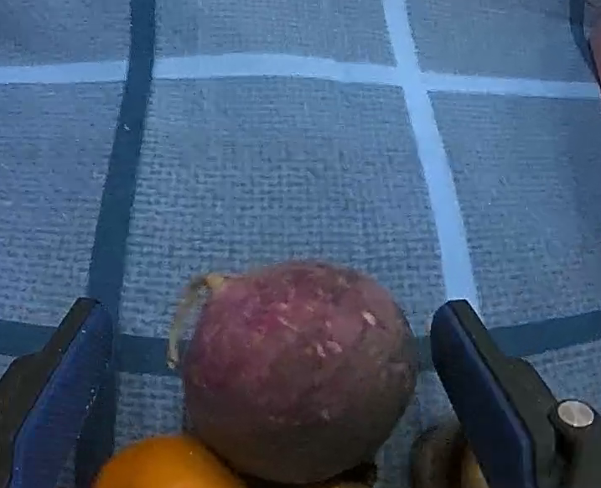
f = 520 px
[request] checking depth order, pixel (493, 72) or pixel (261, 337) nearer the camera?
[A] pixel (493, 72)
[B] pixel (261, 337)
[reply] [B]
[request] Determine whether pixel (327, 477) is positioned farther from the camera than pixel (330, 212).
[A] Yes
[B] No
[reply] [B]
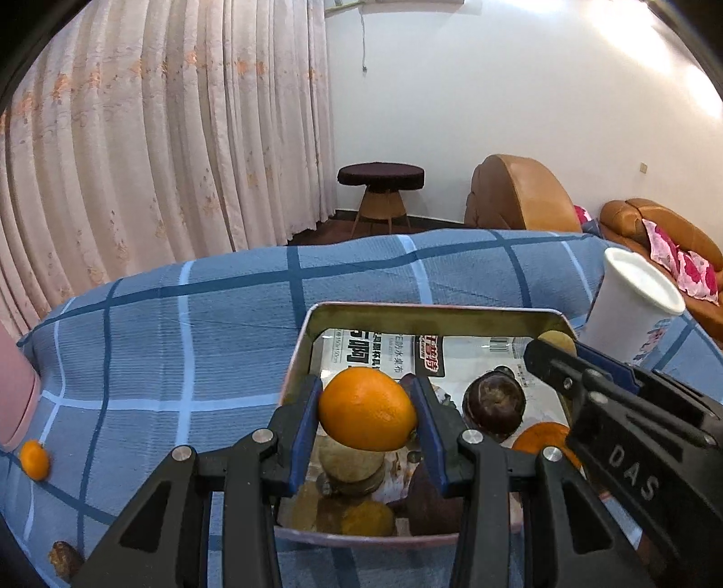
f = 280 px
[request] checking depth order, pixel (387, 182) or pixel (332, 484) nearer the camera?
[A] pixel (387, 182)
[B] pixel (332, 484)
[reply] [B]
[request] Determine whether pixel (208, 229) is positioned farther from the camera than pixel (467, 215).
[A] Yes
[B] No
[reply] [B]
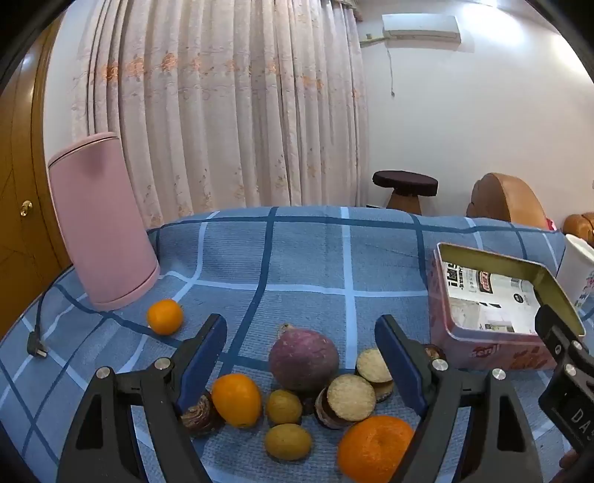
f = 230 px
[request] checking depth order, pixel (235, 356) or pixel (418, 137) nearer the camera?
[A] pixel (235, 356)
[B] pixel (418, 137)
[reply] [A]
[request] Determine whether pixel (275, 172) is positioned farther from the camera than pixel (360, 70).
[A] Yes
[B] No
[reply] [B]
